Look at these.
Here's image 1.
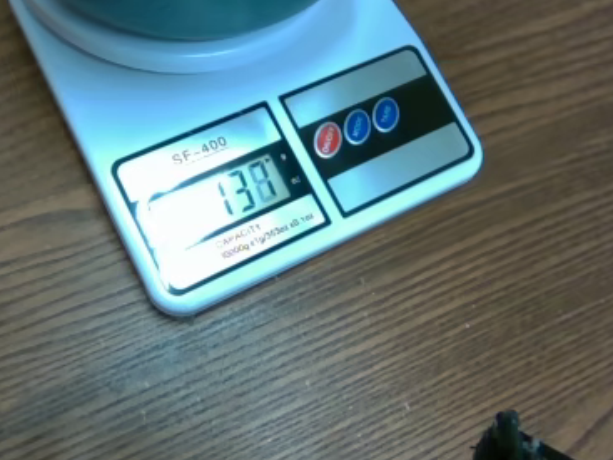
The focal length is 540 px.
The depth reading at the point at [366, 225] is two hundred nineteen millimetres.
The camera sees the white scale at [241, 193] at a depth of two hundred seven millimetres.
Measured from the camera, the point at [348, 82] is two hundred thirty-three millimetres away.
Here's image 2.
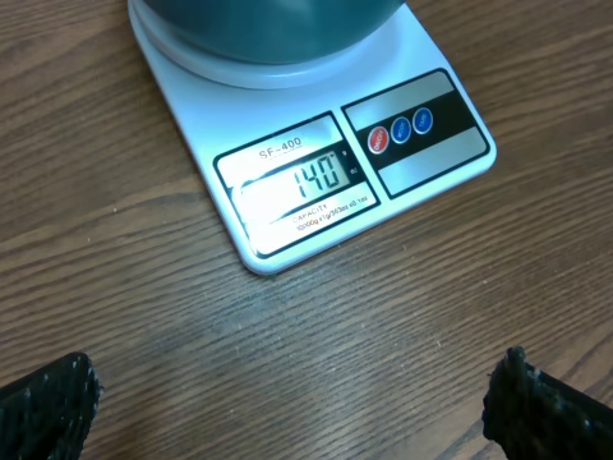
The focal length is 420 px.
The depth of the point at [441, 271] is two hundred eighteen millimetres.
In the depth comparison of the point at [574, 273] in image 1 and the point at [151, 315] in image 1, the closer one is the point at [151, 315] in image 1.
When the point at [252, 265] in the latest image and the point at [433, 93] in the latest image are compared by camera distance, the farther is the point at [433, 93] in the latest image.
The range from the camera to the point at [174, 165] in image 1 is two hundred three millimetres.
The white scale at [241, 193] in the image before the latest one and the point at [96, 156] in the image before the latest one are fifty-seven millimetres apart.
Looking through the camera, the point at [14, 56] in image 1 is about two hundred twenty-six millimetres away.
